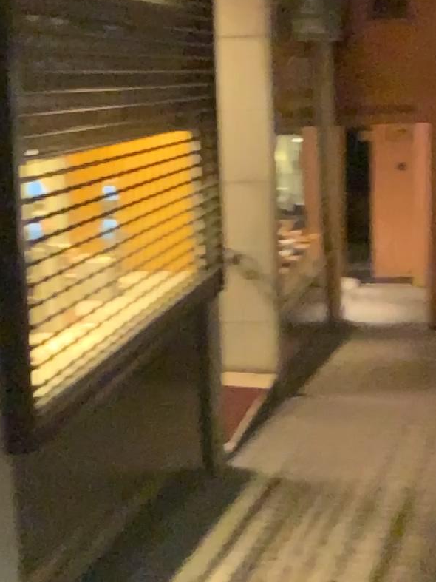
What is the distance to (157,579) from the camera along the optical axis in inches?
183

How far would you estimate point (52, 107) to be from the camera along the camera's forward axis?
12.4 feet

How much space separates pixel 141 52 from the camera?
466cm

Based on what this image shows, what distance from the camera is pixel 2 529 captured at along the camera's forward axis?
11.5ft

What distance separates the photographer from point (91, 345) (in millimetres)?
4224

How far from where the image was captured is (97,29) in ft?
13.7

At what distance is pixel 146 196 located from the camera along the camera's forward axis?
4767mm
